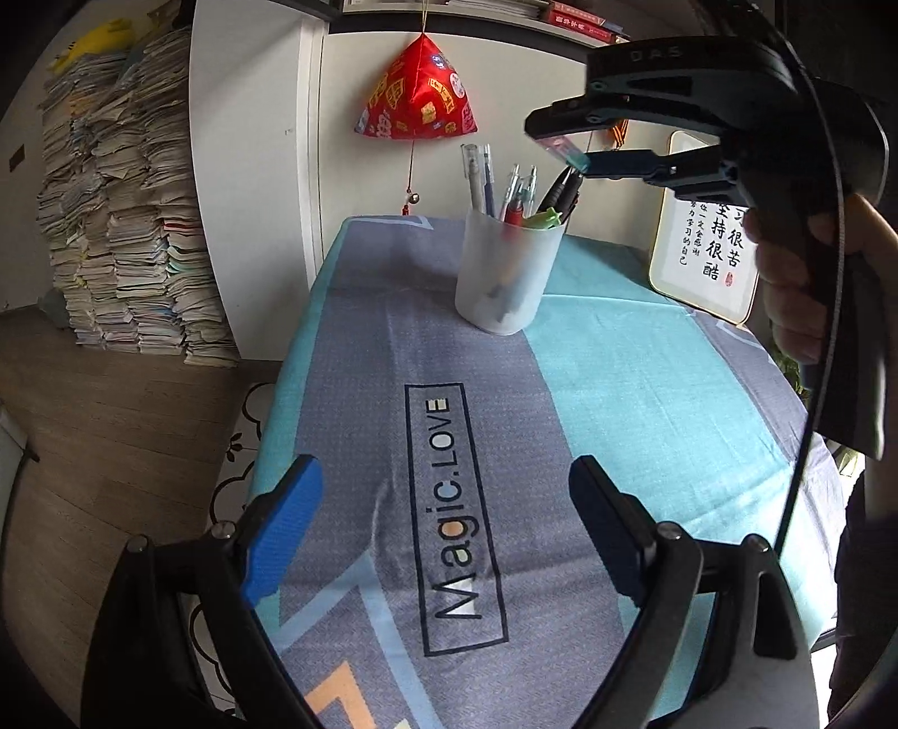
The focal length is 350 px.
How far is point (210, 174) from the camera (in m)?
0.452
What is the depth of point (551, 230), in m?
0.218
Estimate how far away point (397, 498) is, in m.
0.167
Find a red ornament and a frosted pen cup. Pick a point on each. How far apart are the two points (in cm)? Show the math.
Red ornament: pixel (419, 100), depth ≈ 35.0 cm
Frosted pen cup: pixel (506, 262), depth ≈ 23.1 cm
Difference across the image ≈ 28.7 cm
Depth difference = 35.0 - 23.1 = 11.9 cm
Straight-line distance = √(difference across the image² + depth difference²) = √(28.7² + 11.9²) = 31.1 cm
